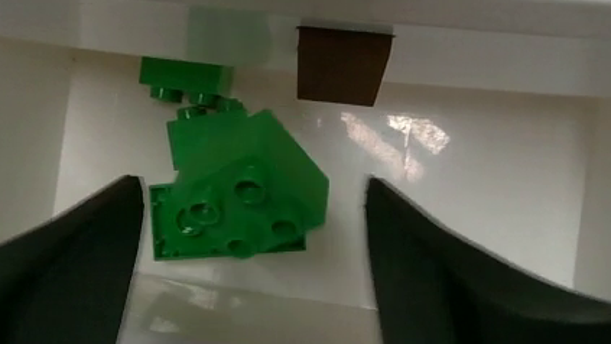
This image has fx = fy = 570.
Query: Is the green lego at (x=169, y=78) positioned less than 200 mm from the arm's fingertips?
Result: yes
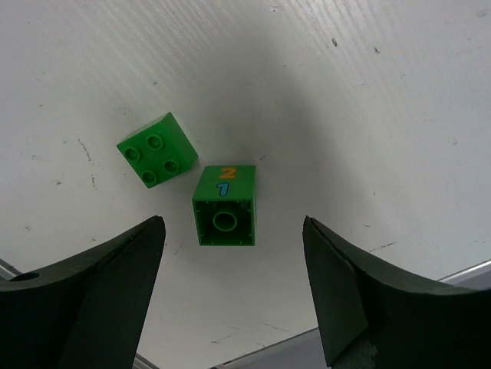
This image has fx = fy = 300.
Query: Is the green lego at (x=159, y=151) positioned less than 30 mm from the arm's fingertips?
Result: no
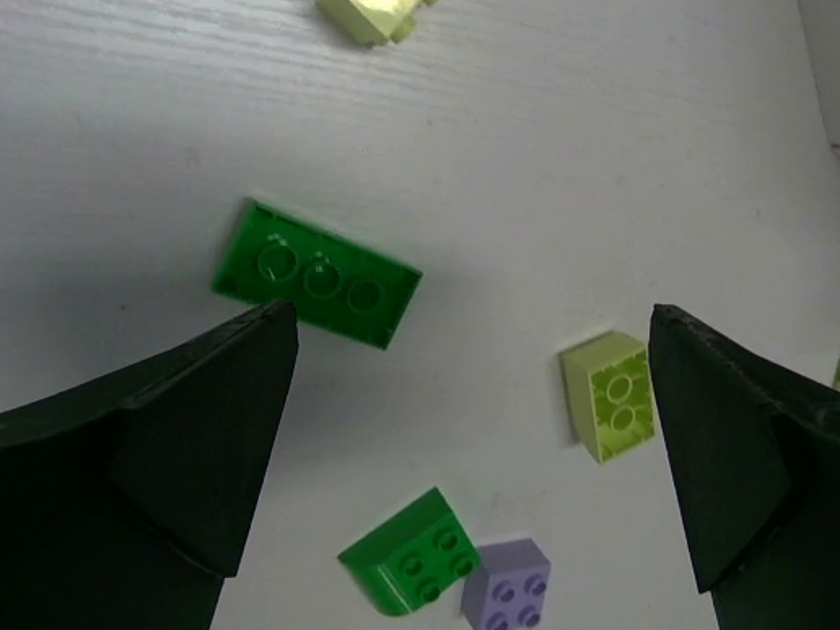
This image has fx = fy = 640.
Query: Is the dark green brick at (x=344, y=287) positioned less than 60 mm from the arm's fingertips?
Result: no
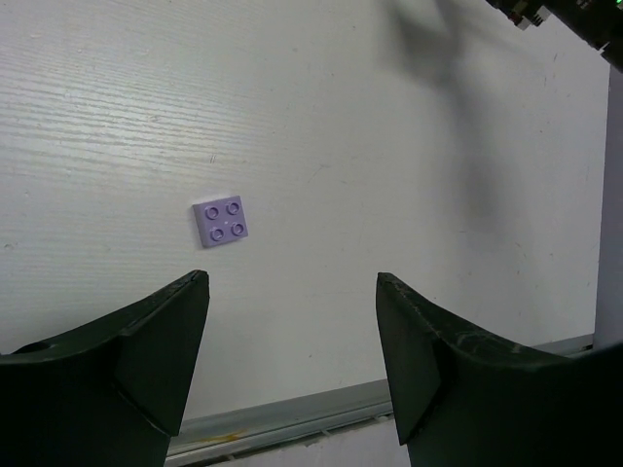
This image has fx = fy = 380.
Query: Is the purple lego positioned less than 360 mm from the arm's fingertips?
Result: yes
